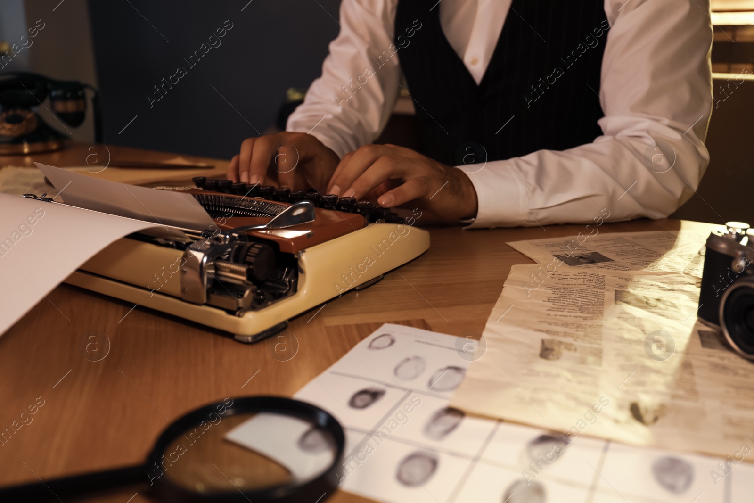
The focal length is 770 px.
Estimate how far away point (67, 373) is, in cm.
64.0
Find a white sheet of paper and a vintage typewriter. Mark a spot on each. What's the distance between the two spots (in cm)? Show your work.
White sheet of paper: at (129, 200), depth ~ 73.0 cm
Vintage typewriter: at (256, 256), depth ~ 67.8 cm
Offset across the image ~ 13.9 cm
Depth offset = 73.0 - 67.8 = 5.2 cm
Straight-line distance = sqrt(offset across the image**2 + depth offset**2) = sqrt(13.9**2 + 5.2**2) = 14.8 cm
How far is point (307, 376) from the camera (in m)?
0.635
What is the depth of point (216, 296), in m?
0.691
